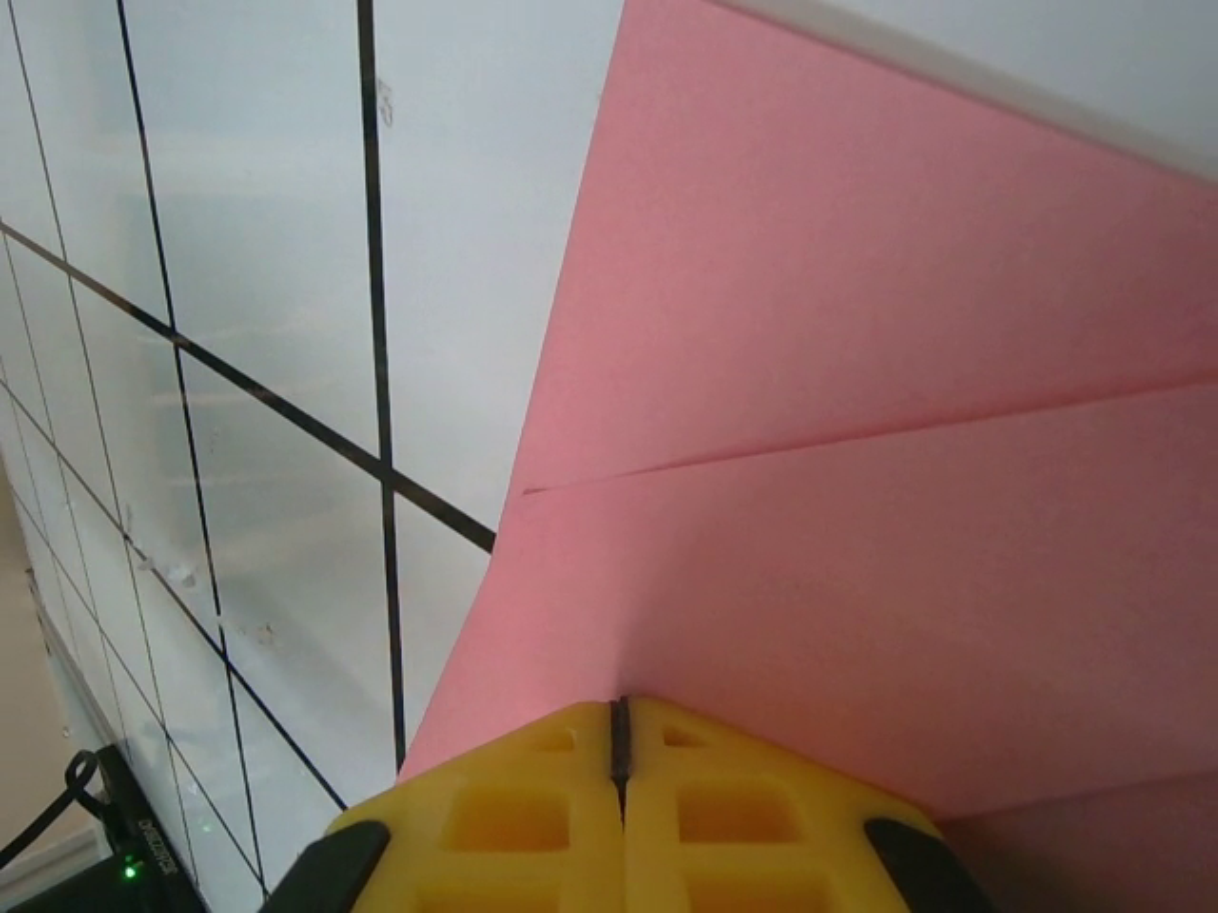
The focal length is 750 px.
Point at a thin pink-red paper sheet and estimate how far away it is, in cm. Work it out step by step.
Position in the image: (864, 485)
Opposite edges: (828, 763), (978, 103)
Apparent size = sqrt((978 - 828)^2 + (763 - 103)^2) = 677 px
Actual size: about 5.9 cm
Distance = focal length * actual size / apparent size = 750 * 5.9 / 677 = 6.5 cm
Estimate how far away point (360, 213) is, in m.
0.110
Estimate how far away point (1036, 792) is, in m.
0.060
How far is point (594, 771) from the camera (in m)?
0.071
